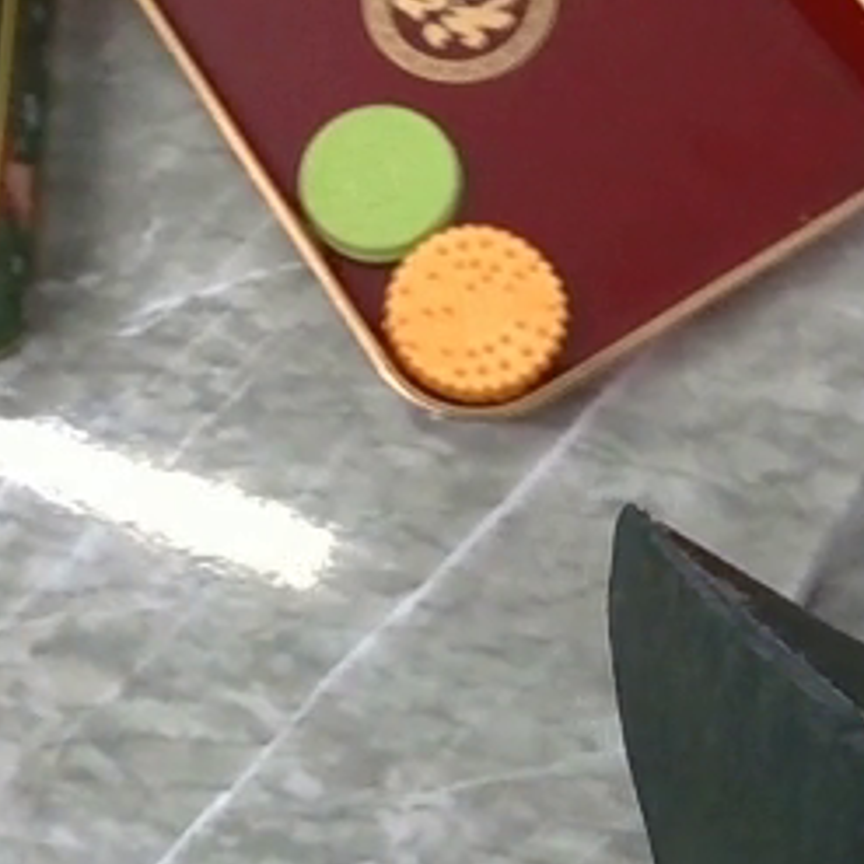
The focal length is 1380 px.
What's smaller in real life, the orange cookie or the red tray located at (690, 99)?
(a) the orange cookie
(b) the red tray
a
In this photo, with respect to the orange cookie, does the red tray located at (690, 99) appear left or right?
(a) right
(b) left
a
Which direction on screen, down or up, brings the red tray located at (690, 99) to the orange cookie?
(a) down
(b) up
a
